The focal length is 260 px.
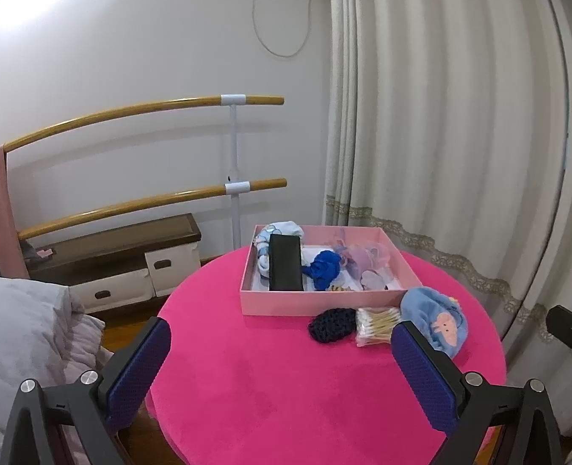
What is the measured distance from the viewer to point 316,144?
1.868 metres

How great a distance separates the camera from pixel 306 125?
1766 mm

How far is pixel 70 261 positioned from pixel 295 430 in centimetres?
138.6

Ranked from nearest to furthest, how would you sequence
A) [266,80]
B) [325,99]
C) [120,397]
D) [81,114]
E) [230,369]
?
[120,397], [230,369], [81,114], [266,80], [325,99]

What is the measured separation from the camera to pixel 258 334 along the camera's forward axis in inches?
14.28

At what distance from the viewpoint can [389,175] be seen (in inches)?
53.79

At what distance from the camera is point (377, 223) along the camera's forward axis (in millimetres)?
1503

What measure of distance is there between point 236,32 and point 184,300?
1.577 metres

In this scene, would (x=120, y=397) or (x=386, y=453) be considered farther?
(x=386, y=453)

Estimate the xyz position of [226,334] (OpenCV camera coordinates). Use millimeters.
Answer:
(-87, 147, 360)

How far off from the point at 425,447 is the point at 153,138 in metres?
1.659

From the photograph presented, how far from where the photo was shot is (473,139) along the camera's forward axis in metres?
0.862

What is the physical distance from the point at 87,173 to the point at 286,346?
4.984ft

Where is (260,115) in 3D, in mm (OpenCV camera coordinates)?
(-162, -752, 1585)

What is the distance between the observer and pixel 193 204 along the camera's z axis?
1601 mm

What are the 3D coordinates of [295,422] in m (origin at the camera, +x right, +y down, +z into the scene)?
(0.011, 0.207, 0.236)

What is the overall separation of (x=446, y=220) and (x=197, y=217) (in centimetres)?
144.0

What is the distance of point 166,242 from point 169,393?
112.2 cm

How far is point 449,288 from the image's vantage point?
45.5 centimetres

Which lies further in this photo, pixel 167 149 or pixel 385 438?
pixel 167 149

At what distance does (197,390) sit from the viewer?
0.883 feet

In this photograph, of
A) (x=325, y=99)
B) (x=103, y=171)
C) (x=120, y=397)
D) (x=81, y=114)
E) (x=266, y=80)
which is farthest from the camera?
(x=325, y=99)

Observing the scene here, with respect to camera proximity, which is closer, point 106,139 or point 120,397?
point 120,397
